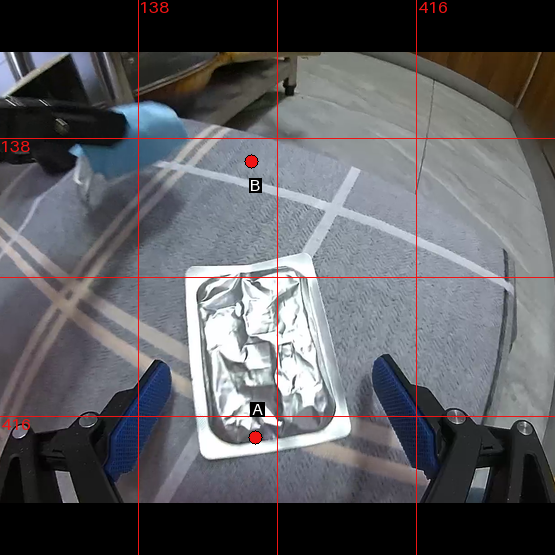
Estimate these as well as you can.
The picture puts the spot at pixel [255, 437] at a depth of 10.6 cm.
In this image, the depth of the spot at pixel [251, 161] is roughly 19.0 cm.
